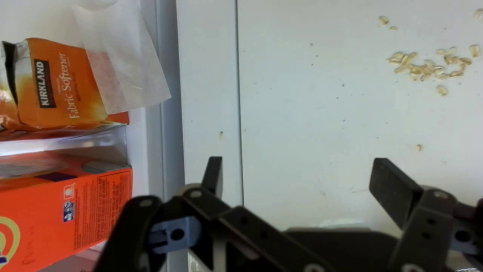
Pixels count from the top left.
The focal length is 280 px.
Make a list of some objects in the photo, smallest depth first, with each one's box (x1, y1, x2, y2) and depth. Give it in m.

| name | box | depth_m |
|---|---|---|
| orange detergent box | [0, 38, 129, 141] | 0.320 |
| orange detergent box | [0, 151, 132, 272] | 0.321 |

